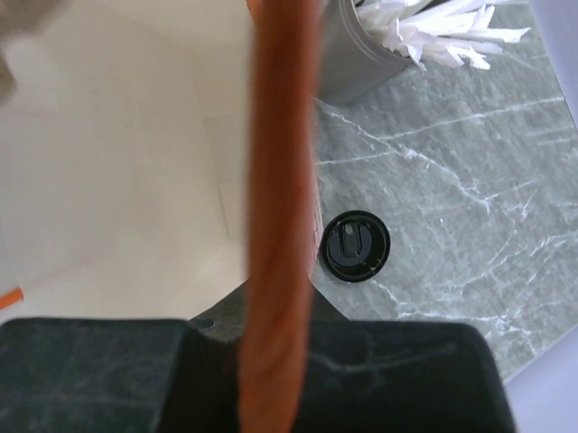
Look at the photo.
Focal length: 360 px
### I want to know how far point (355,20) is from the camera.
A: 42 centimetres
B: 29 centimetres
B: 29 centimetres

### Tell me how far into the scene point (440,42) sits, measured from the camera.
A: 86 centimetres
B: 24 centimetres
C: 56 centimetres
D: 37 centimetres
B: 24 centimetres

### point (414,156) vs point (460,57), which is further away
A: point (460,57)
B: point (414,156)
B: point (414,156)

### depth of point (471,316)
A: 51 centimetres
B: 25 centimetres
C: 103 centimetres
A: 51 centimetres

